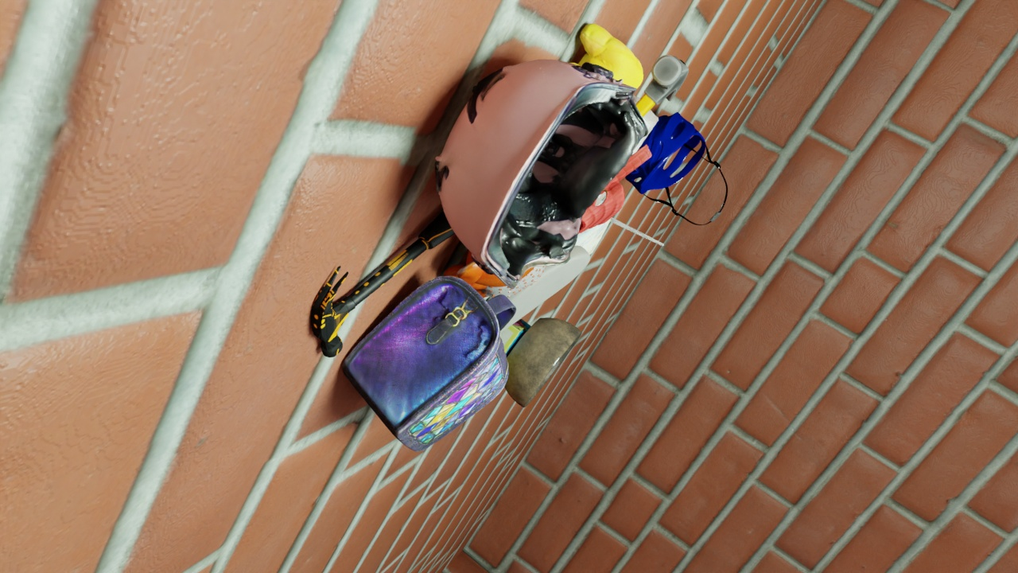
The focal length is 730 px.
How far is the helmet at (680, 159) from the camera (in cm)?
138.8
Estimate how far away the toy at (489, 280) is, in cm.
95.3
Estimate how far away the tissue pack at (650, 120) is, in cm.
119.3
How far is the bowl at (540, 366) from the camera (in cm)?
123.1
